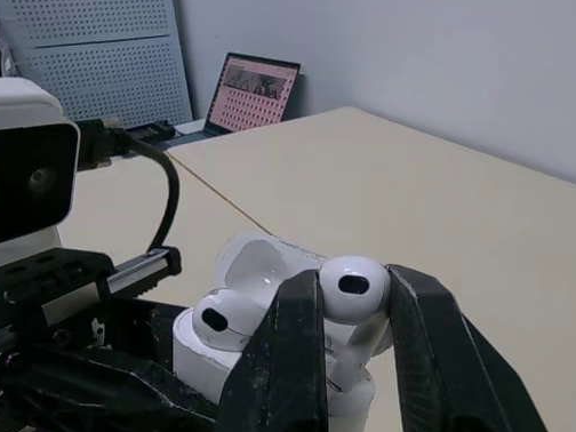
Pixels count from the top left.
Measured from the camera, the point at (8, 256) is 143 mm away.
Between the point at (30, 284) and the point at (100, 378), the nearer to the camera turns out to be the point at (100, 378).
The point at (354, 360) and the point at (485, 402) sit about 43 mm from each other.
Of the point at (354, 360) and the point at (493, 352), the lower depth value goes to the point at (493, 352).
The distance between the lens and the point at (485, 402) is 59 mm.
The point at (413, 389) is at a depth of 71 mm.
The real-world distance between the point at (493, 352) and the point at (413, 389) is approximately 14 mm.
